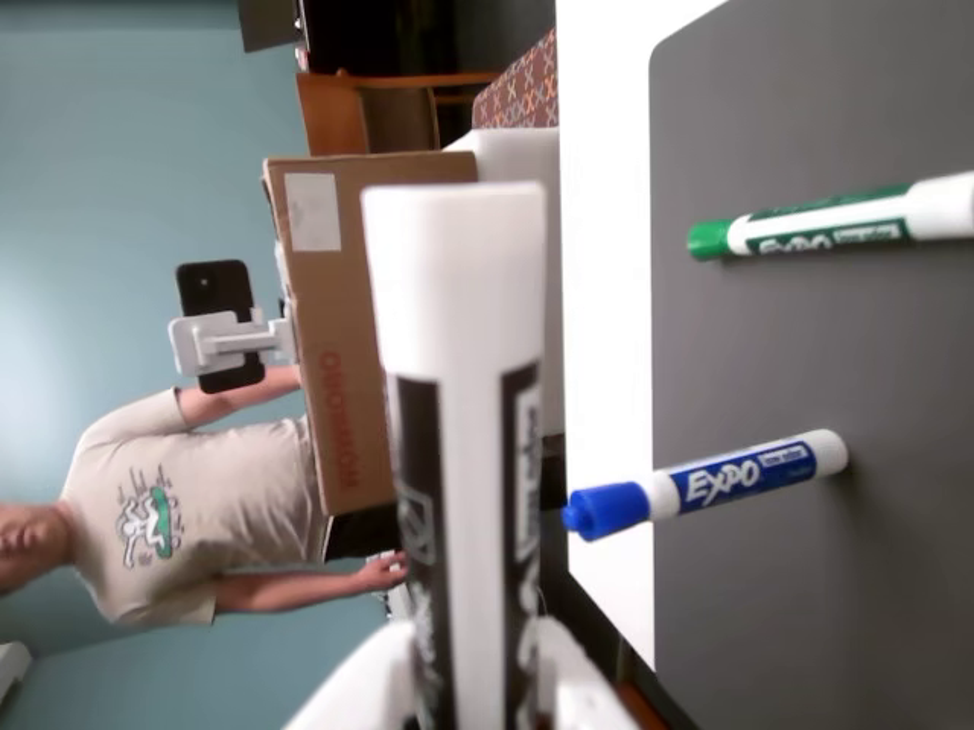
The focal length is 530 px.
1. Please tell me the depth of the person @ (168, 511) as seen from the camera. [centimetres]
99.7
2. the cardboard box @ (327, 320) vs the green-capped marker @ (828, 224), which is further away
cardboard box
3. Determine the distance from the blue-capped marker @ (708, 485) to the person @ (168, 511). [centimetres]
107.7
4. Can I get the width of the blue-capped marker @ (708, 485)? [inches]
0.6
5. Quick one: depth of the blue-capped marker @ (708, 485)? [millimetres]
186
